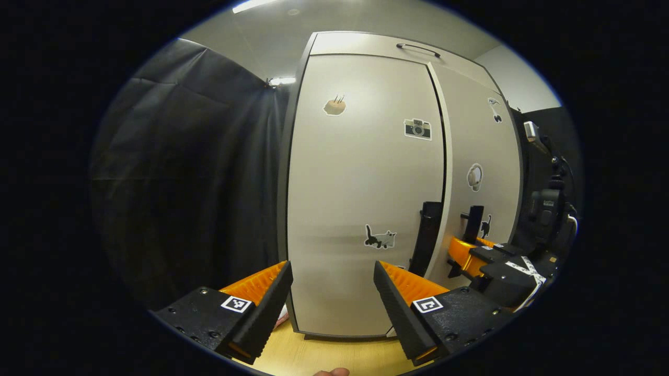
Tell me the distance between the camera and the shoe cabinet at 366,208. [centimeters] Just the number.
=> 23.2
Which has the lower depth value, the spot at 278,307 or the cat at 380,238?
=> spot at 278,307
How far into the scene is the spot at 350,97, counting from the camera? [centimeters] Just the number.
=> 22.2
